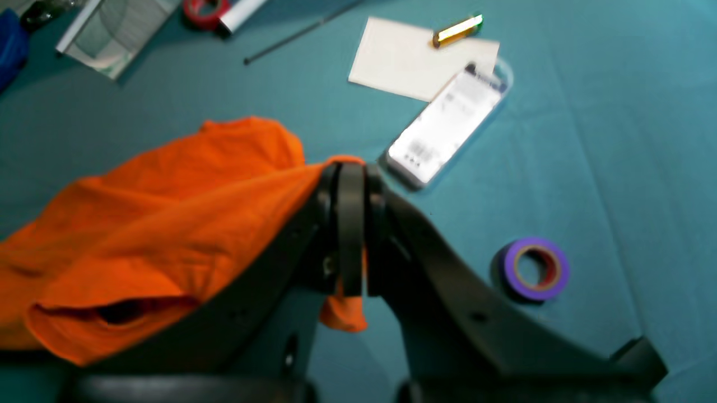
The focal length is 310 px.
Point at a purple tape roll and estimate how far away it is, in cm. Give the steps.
Location: (541, 291)
Edge pixels: (522, 239), (548, 298)
Size in pixels = sqrt((548 - 522)^2 + (298 - 239)^2) = 64 px
Physical size ≈ 5.1 cm
Depth = focal length * physical size / size in pixels = 310 * 5.1 / 64 = 24.7 cm
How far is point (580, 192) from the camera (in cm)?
28.2
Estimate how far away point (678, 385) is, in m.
0.247
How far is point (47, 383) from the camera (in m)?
0.253
